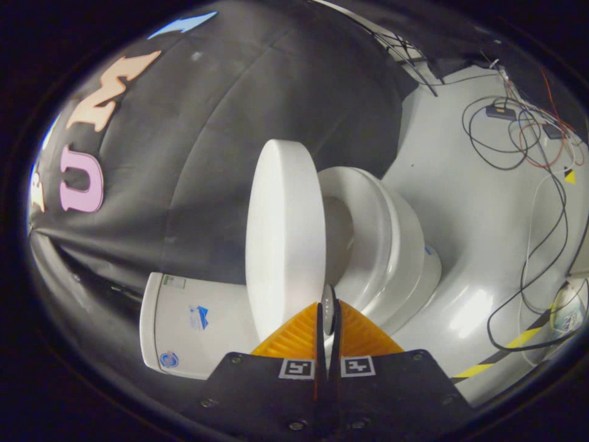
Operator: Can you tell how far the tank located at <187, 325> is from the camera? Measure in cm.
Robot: 33.9 cm
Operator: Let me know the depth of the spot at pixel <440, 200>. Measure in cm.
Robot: 51.0 cm
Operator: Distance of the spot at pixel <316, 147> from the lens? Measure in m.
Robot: 0.606 m
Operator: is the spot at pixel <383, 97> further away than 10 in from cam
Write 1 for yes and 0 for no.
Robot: 1
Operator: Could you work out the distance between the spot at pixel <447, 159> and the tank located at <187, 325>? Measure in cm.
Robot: 93.6 cm
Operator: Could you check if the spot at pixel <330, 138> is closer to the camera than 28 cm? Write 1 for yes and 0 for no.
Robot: 0
